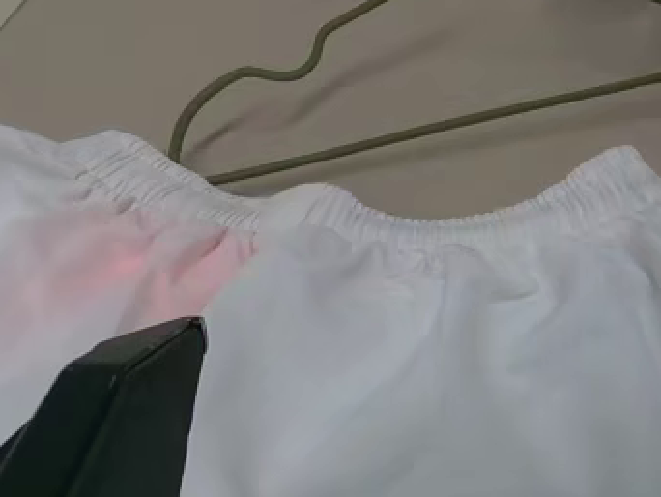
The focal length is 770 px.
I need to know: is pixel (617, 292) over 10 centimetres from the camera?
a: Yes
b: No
a
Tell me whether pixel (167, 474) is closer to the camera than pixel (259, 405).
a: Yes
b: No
a
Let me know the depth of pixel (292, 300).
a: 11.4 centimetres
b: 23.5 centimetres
b
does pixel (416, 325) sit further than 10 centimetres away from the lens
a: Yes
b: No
a
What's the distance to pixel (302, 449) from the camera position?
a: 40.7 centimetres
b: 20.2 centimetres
b
